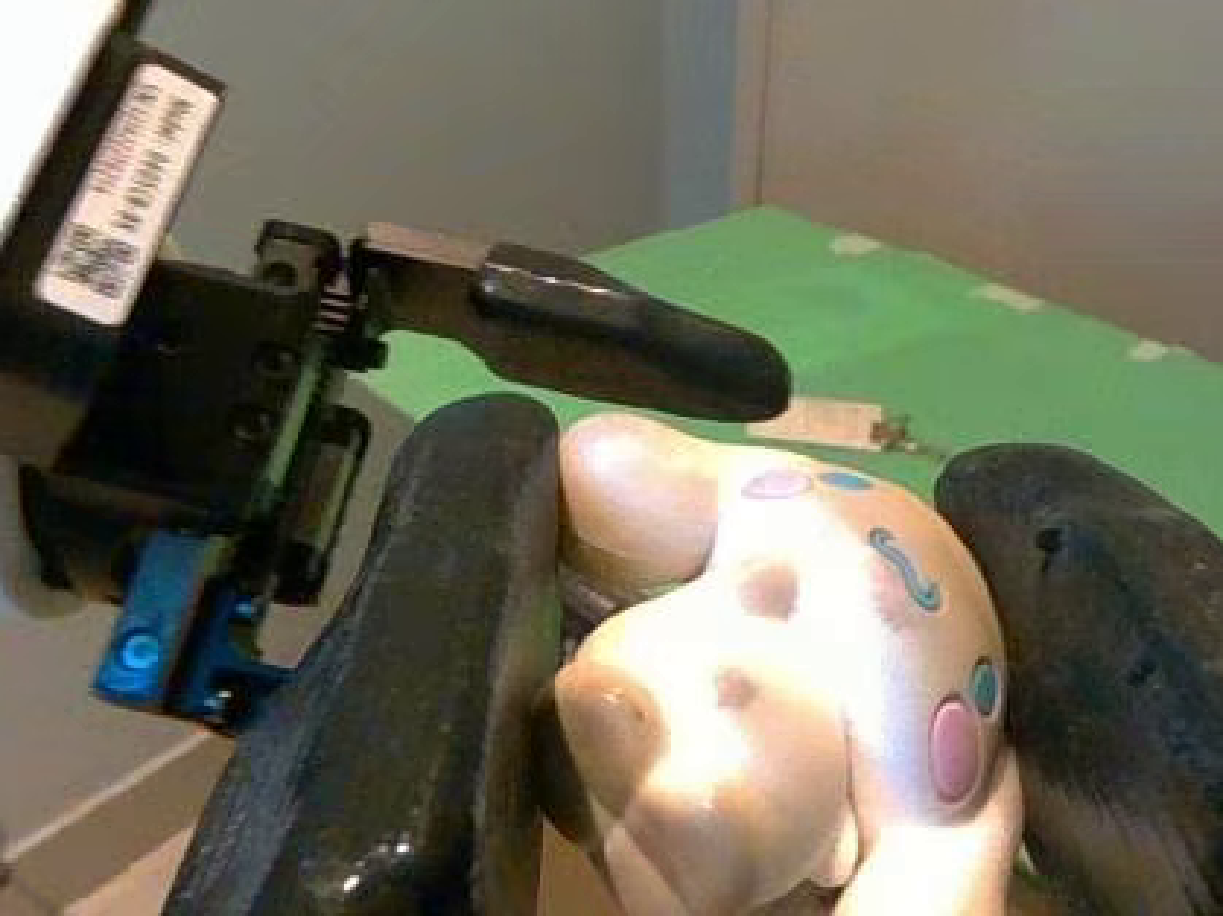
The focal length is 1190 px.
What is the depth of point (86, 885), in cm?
100.2
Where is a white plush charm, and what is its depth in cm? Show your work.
Pixel: (789, 716)
Edges: (560, 747), (1016, 762)
Size in the image = √((1016 − 560)² + (762 − 747)²) = 456 px
Physical size ≈ 3.4 cm
Depth = focal length × physical size / size in the image = 1190 × 3.4 / 456 = 8.9 cm
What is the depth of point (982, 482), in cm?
9.6
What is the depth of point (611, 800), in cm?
7.9
